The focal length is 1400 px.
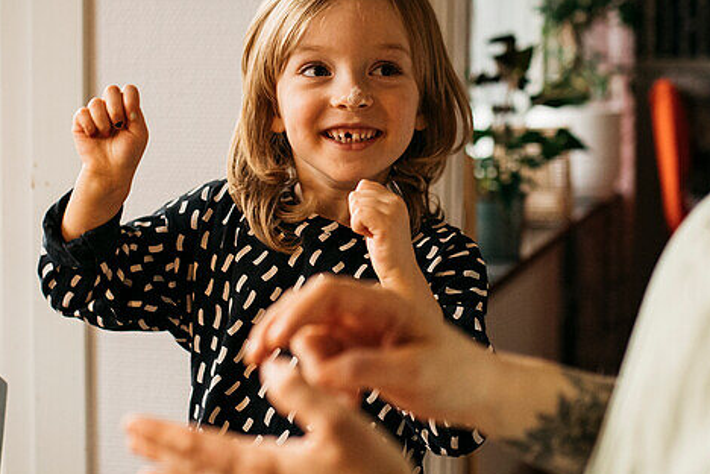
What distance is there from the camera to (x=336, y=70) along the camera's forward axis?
1.59m

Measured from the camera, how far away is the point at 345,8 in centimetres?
160

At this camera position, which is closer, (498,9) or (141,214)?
(141,214)

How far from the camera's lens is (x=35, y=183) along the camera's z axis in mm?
2179

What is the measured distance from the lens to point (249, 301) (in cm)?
160

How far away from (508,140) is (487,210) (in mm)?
181

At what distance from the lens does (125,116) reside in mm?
1562

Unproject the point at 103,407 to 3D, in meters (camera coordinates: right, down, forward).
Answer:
(-0.39, 0.26, 2.18)

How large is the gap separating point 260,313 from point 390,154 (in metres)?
0.23

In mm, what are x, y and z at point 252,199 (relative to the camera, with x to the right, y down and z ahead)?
(-121, -44, 1654)

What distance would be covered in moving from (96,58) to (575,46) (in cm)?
271

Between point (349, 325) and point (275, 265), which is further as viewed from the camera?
point (275, 265)

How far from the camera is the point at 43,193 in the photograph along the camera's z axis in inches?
85.9

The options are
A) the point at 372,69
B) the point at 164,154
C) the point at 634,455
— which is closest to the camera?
the point at 634,455

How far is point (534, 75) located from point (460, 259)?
3.50m

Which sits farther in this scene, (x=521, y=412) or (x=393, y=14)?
(x=393, y=14)

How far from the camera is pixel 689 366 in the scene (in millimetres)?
710

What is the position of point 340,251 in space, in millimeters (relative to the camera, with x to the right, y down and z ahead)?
(-17, 16, 1605)

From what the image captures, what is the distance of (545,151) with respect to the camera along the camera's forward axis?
10.6 feet

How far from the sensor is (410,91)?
1.61 m

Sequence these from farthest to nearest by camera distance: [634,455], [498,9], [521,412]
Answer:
[498,9] > [521,412] > [634,455]

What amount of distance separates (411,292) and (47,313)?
979 millimetres

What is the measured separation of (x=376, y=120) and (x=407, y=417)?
0.33 m
